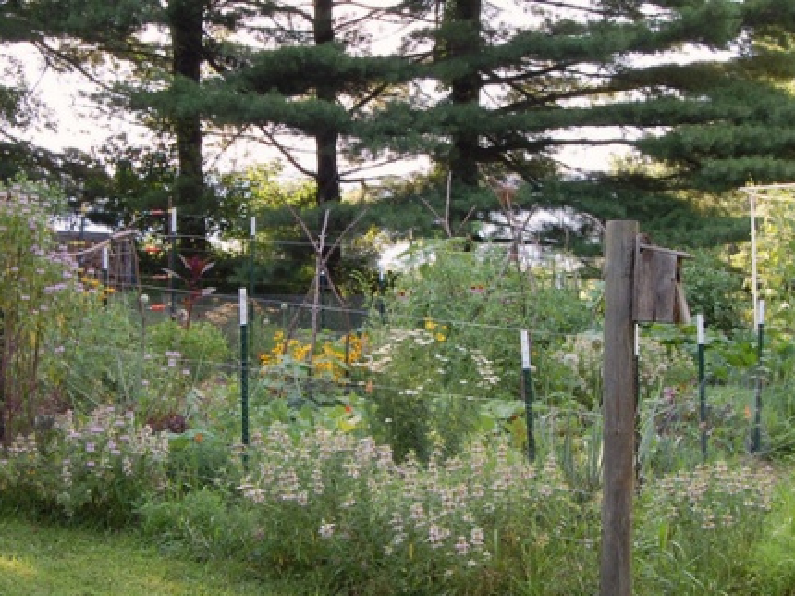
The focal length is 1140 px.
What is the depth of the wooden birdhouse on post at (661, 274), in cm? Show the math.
Endpoints: (642, 235), (639, 323)
True size ≈ 32.7 cm
Apparent size = √((642 - 639)² + (323 - 235)²) = 88 px
Distance = focal length × true size / apparent size = 1140 × 32.7 / 88 = 423.6 cm
